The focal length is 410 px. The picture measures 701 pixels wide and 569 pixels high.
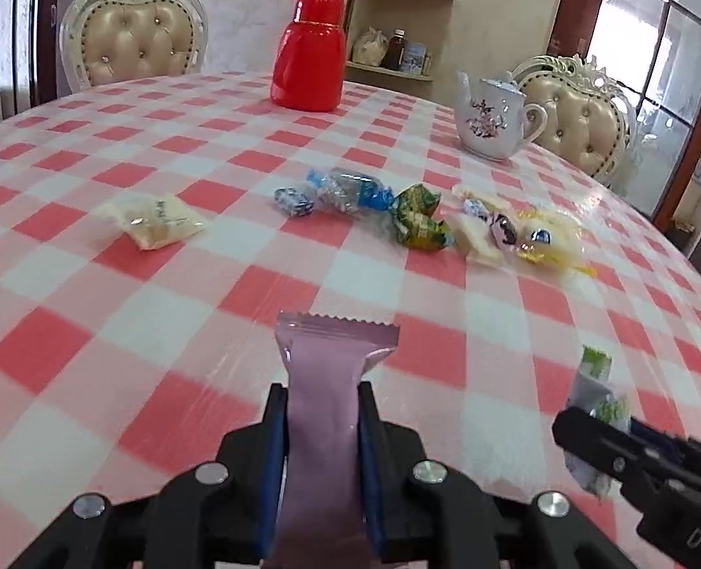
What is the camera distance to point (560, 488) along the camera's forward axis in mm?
193

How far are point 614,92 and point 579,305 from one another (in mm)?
1312

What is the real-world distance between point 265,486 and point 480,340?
23.9 cm

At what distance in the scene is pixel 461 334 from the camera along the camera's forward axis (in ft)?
0.941

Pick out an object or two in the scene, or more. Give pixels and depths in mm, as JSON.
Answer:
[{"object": "red-checked tablecloth", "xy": [60, 271], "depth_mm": 243}, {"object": "mauve foil snack packet", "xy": [324, 456], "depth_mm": 98}]

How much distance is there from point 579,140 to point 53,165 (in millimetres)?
1523

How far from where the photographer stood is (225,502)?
7.1 cm

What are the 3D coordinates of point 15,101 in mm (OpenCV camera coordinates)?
(-2268, -1300, 1877)

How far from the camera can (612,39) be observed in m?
1.278

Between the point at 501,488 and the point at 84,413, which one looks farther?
the point at 501,488

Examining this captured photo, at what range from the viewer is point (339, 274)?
314mm

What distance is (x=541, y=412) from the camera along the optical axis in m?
0.240

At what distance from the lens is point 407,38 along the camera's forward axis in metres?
1.361

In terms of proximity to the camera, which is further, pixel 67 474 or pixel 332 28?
pixel 332 28

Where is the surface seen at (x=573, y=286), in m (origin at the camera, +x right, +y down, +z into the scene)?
(0.239, 0.000, 0.390)

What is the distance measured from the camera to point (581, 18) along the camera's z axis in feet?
3.821

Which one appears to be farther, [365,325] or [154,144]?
[154,144]
